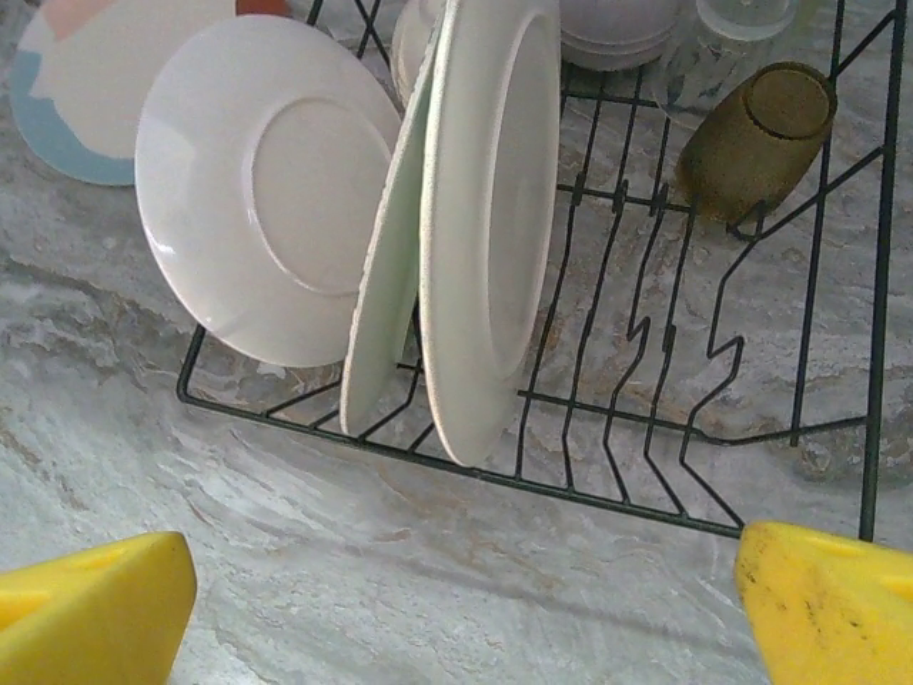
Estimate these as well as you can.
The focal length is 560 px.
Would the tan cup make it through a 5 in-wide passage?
Yep.

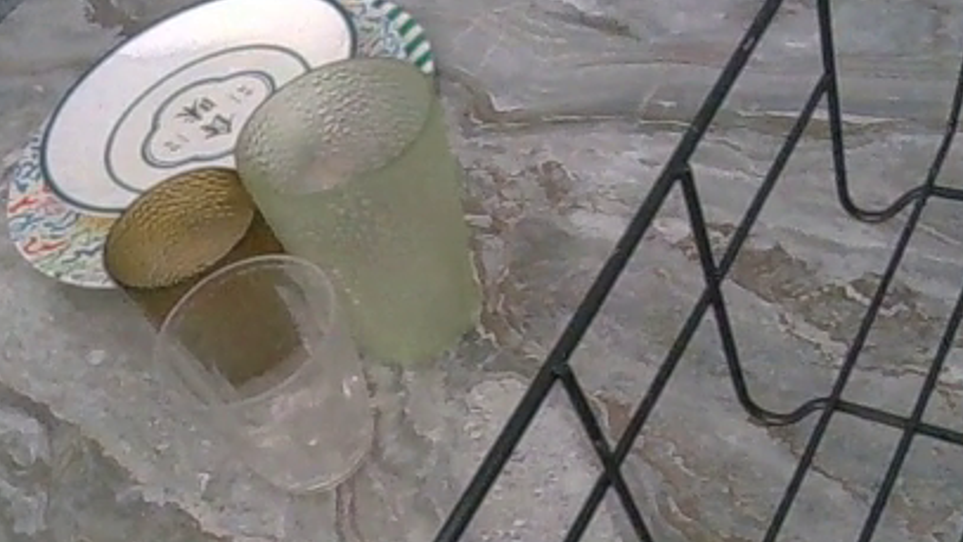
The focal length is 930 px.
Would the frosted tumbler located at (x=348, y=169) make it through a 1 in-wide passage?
Nope.

